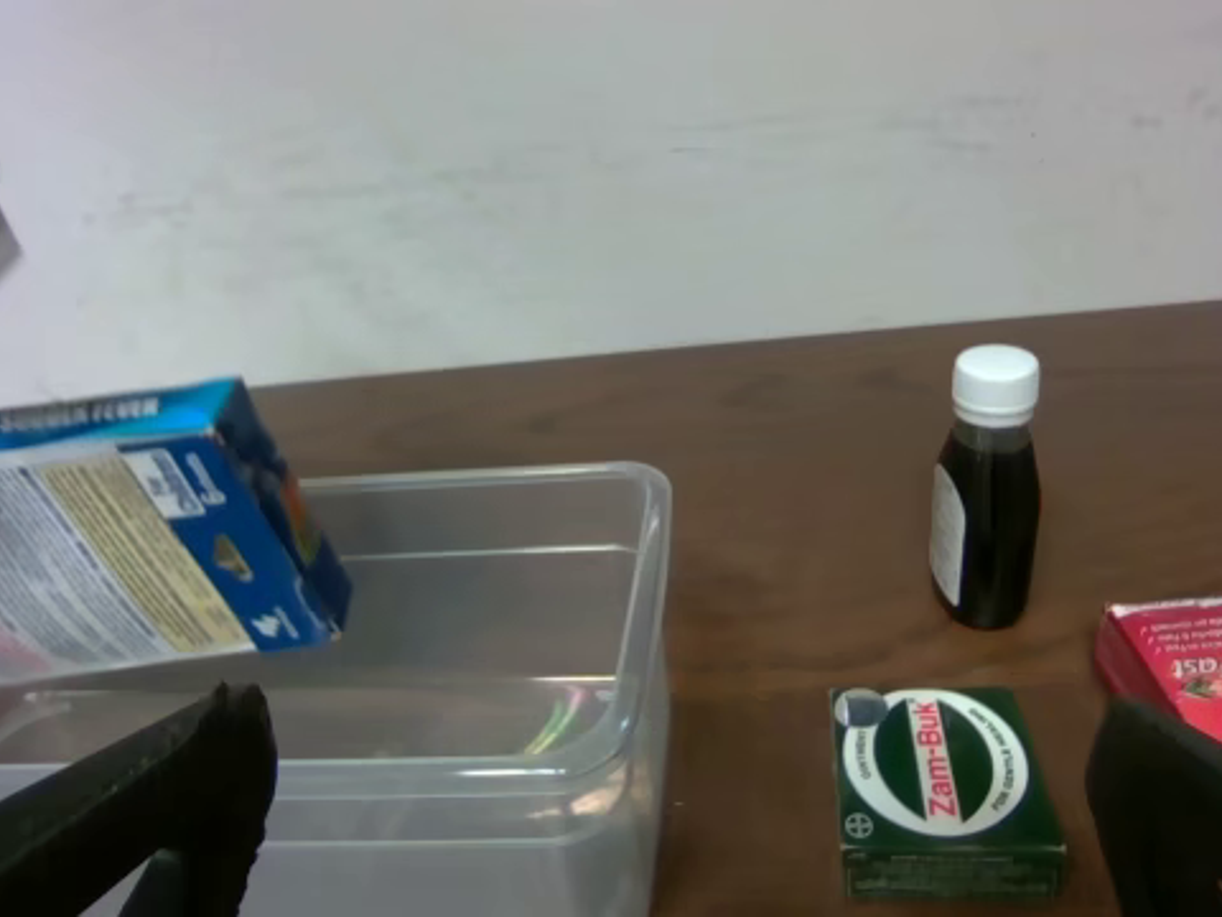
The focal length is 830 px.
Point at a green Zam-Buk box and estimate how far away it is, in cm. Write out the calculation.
Pixel: (950, 829)
Edge pixels: (838, 793), (1045, 793)
Apparent size = 1045 - 838 = 207 px
Real size: about 6.1 cm
Distance from the camera = focal length * real size / apparent size = 830 * 6.1 / 207 = 24.5 cm
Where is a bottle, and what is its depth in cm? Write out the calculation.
Pixel: (983, 505)
Edge pixels: (936, 483), (1038, 489)
Apparent size = sqrt((1038 - 936)^2 + (489 - 483)^2) = 102 px
Real size: about 3.7 cm
Distance from the camera = focal length * real size / apparent size = 830 * 3.7 / 102 = 30.1 cm
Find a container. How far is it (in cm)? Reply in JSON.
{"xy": [474, 722], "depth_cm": 32.6}
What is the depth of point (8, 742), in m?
0.34
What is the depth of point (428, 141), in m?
0.53
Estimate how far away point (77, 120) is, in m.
0.53
